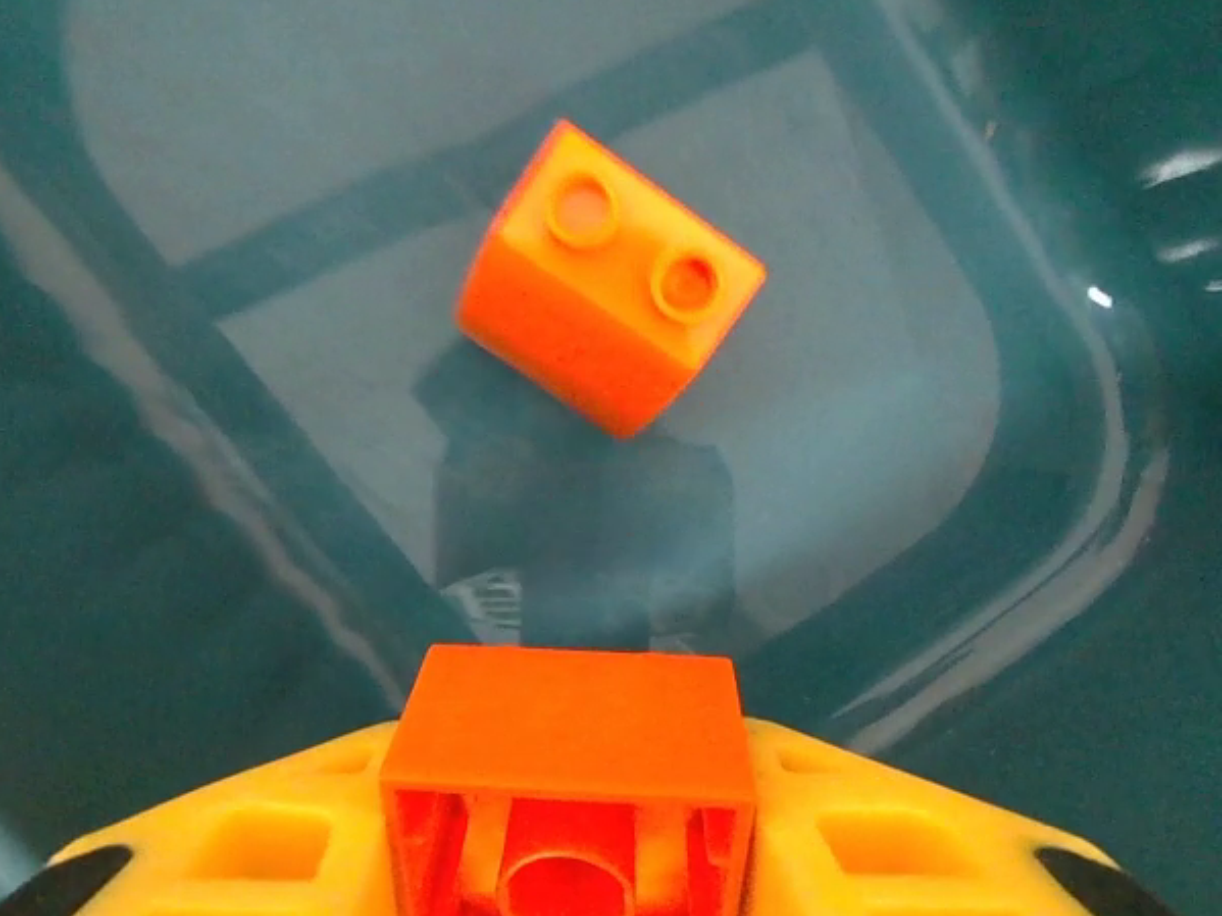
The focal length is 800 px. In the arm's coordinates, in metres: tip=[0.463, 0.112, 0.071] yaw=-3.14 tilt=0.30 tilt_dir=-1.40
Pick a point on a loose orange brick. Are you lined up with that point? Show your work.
Loose orange brick: at (611, 274)
Going straight down, the gripper lands at: (580, 760)
Gap right in the image ≈ 0.003 m
Gap up in the image ≈ 0.056 m
Image right, in the arm's axes = (cos(yaw), sin(yaw)) = (cos(-3.14), sin(-3.14)) = (-1.000, -0.002)
Image up, in the arm's axes = (-sin(yaw), cos(yaw)) = (0.002, -1.000)
Move = gap right * image right + gap up * image up = 0.003 * (-1.000, -0.002) + 0.056 * (0.002, -1.000) = (-0.003, -0.056) m
Target = tip + move = (0.463, 0.112) + (-0.003, -0.056) = (0.460, 0.056) m
Length of the move = sqrt((-0.003)^2 + (-0.056)^2) = 0.056 m
Lined up (within 0.02 m)? 0.056 >= 0.02, so no
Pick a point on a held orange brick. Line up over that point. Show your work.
Held orange brick: at (570, 764)
Going straight down, the gripper lands at: (580, 760)
Gap right in the image ≈ 0.000 m
Gap up in the image ≈ 0.011 m
Image right, in the arm's axes = (cos(yaw), sin(yaw)) = (cos(-3.14), sin(-3.14)) = (-1.000, -0.002)
Image up, in the arm's axes = (-sin(yaw), cos(yaw)) = (0.002, -1.000)
Move = gap right * image right + gap up * image up = 0.000 * (-1.000, -0.002) + 0.011 * (0.002, -1.000) = (0.000, -0.011) m
Target = tip + move = (0.463, 0.112) + (0.000, -0.011) = (0.463, 0.101) m
Length of the move = sqrt(0.000^2 + (-0.011)^2) = 0.011 m
Lined up to begin with (within 0.02 m)? 0.011 < 0.02, so yes
